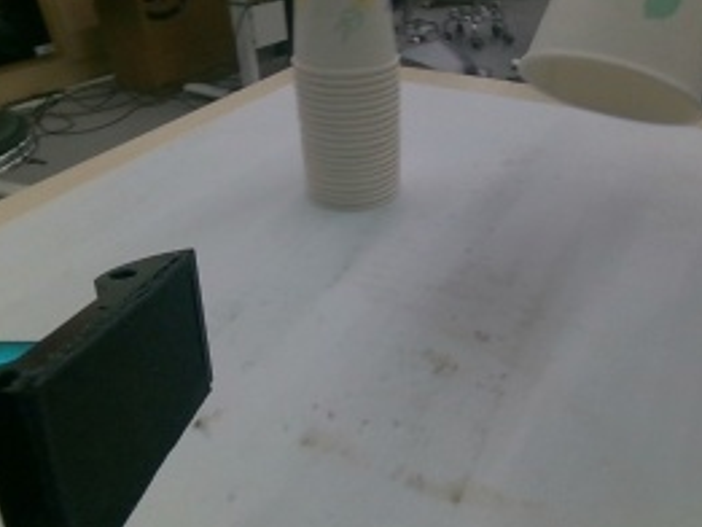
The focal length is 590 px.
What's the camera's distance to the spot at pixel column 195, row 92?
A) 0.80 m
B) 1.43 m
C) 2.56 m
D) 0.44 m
C
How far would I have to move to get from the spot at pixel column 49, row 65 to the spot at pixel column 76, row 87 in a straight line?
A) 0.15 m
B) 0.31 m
A
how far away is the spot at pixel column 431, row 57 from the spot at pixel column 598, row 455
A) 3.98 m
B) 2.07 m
B
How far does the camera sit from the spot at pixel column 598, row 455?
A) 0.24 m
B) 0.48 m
A
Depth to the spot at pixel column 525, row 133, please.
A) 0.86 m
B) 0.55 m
B
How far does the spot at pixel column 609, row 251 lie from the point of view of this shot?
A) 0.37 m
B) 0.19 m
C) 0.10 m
A
